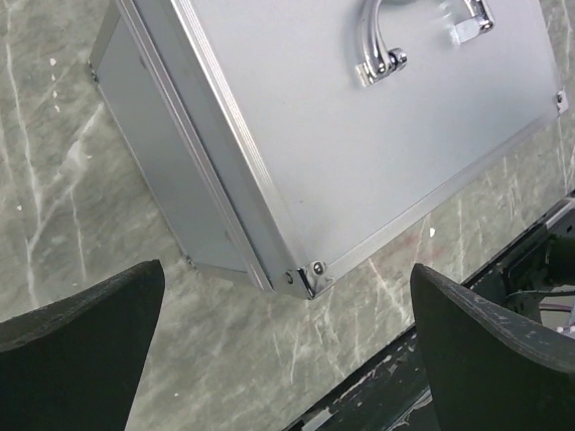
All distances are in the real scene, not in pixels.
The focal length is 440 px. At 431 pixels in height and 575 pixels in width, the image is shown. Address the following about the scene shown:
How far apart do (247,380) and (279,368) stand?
0.098 ft

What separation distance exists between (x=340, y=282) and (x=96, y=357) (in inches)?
12.09

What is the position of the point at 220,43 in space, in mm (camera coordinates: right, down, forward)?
(-26, -66, 169)

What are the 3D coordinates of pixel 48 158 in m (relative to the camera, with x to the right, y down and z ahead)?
(-0.151, -0.036, 0.280)

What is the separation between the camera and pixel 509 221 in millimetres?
529

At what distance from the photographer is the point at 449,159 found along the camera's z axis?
23.6 cm

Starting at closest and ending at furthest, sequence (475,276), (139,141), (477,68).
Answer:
(477,68)
(139,141)
(475,276)

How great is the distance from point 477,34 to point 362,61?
93 millimetres

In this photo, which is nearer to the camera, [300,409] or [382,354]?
[300,409]

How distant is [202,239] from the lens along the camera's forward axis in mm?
265

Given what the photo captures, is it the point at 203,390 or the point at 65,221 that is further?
the point at 203,390

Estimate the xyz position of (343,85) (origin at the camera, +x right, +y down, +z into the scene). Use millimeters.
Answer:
(26, -60, 199)

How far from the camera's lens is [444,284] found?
11.8 cm

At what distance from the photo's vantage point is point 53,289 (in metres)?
0.280

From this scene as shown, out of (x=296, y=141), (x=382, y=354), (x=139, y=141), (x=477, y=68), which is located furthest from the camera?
(x=382, y=354)

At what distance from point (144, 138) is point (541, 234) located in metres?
0.517

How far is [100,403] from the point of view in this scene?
10.6cm

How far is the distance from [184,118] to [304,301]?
0.727 feet

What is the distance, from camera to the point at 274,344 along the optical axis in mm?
359

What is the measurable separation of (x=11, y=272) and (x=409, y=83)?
0.843 feet

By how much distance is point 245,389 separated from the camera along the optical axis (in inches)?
13.57

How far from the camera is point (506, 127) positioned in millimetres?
262
